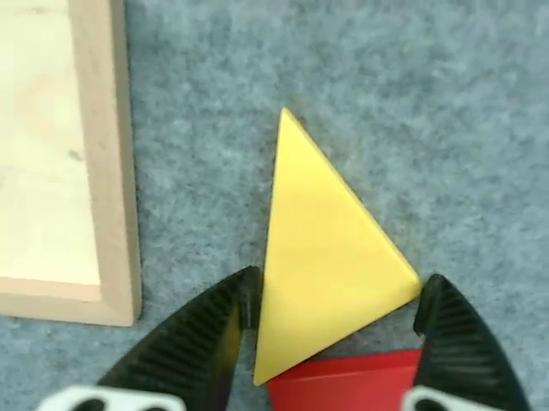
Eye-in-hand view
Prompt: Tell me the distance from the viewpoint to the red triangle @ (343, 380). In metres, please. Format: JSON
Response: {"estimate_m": 0.131}

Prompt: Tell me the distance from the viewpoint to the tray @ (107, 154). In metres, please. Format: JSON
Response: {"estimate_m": 0.101}

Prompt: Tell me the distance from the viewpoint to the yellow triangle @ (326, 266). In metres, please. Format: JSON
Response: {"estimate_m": 0.110}

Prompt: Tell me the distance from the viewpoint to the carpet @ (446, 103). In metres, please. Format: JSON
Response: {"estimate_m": 0.102}

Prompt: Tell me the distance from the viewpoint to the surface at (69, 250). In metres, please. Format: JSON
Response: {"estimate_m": 0.120}

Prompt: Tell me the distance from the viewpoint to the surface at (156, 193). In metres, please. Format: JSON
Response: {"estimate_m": 0.114}

